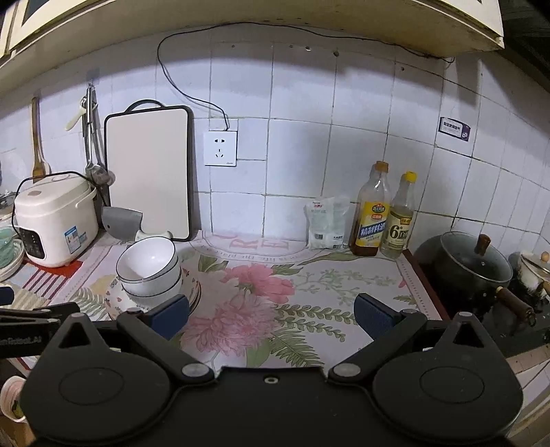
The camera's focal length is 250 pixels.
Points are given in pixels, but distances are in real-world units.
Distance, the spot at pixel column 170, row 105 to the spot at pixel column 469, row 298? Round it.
The spot at pixel column 469, row 298 lies at a distance from the spot at pixel column 170, row 105 of about 89 cm.
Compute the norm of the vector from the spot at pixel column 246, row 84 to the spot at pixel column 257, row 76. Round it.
The estimated distance from the spot at pixel column 257, row 76 to the spot at pixel column 246, row 84 is 3 cm.
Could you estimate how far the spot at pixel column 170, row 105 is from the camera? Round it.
The distance from the camera to the spot at pixel column 170, row 105 comes out to 56 cm.
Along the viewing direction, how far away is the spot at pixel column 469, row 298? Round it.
From the lens, the spot at pixel column 469, row 298 is about 47 cm away.
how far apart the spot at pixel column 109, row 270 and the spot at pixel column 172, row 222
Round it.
As the crow flies, the spot at pixel column 109, row 270 to the spot at pixel column 172, row 222 is 22 cm.
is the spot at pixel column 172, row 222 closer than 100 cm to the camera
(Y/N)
Y.
